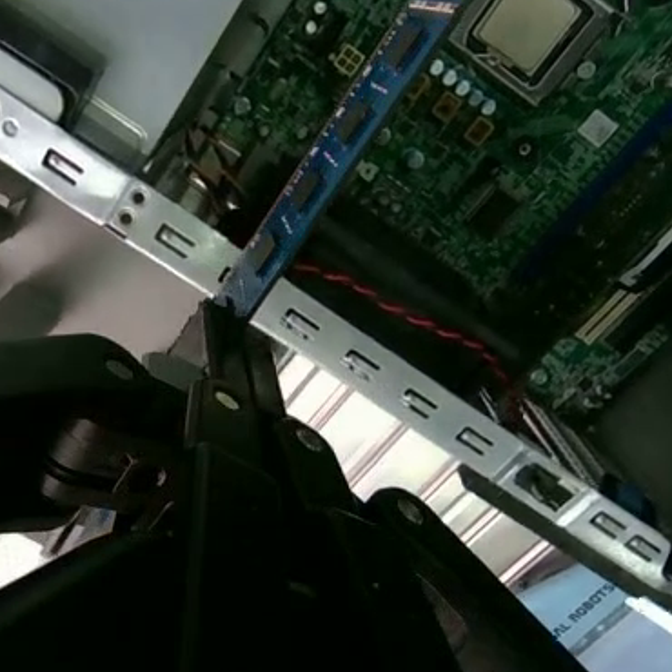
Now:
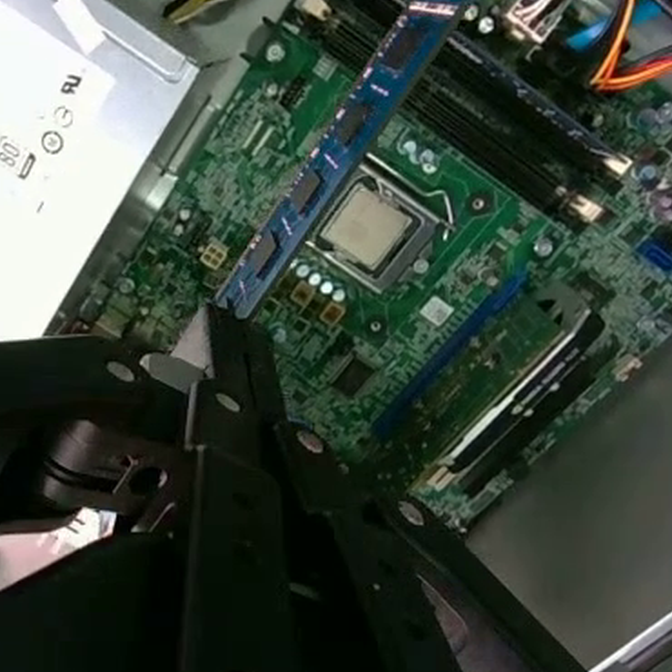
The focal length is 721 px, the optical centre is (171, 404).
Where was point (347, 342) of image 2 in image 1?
[491, 169]
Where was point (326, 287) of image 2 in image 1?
[474, 98]
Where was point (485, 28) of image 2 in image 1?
out of view
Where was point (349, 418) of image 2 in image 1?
[485, 264]
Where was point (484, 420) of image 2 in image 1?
out of view
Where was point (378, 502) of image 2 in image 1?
on the gripper
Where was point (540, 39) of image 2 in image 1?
out of view
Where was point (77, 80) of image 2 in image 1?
out of view
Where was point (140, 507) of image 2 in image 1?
on the gripper
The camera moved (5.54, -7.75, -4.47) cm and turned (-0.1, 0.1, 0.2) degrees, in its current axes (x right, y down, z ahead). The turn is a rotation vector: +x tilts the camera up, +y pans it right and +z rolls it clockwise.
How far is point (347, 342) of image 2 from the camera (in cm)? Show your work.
In image 1: (491, 169)
Lens distortion: small
Corrected for the turn = (491, 169) rotated by (0.1, -0.1, -0.2) degrees = (489, 167)
Disparity in y = 167 − 342 = -175 px
Pixels from centre = 167 − 404 = -237 px
Depth = (focal length × move down − pixels from centre × move ahead) / disparity = (721 × (-7.75) − (-237) × (-4.47)) / (-175) = (-5587.75 − 1059.39) / (-175) = -6647.14 / (-175) = 38.0 cm
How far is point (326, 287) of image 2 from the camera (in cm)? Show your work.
In image 1: (474, 98)
Lens distortion: small
Corrected for the turn = (474, 98) rotated by (0.1, -0.1, -0.2) degrees = (472, 96)
Disparity in y = 96 − 287 = -191 px
Pixels from centre = 96 − 404 = -308 px
Depth = (focal length × move down − pixels from centre × move ahead) / disparity = (721 × (-7.75) − (-308) × (-4.47)) / (-191) = (-5587.75 − 1376.76) / (-191) = -6964.51 / (-191) = 36.5 cm
